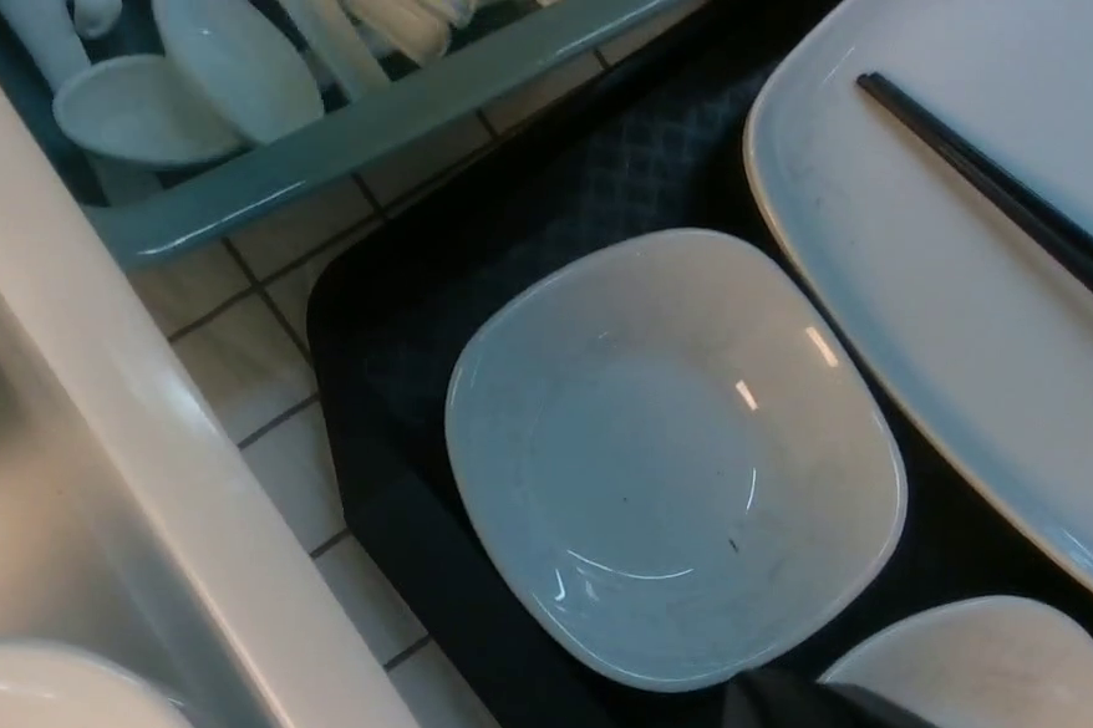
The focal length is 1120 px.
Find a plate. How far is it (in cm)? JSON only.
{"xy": [682, 480], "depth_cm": 34.6}
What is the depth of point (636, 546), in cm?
34.0
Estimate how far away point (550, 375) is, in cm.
34.1
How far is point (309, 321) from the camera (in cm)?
33.8
